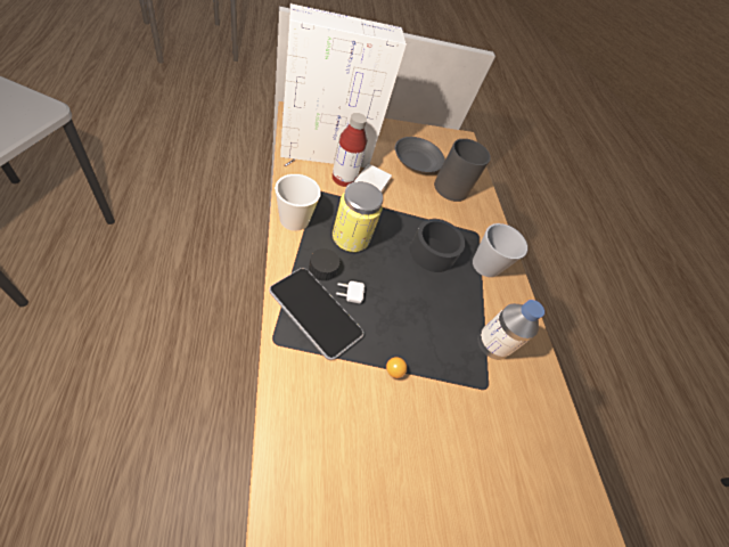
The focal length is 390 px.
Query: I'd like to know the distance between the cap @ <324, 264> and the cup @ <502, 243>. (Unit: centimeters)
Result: about 35.6 cm
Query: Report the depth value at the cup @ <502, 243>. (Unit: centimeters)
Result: about 76.5 cm
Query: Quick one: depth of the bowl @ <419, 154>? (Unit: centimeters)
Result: about 92.9 cm
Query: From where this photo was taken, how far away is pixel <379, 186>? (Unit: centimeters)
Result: about 80.8 cm
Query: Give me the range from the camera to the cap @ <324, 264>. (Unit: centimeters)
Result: about 66.0 cm
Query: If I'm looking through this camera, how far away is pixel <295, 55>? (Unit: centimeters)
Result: about 65.1 cm
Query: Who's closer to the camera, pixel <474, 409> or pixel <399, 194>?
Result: pixel <474, 409>
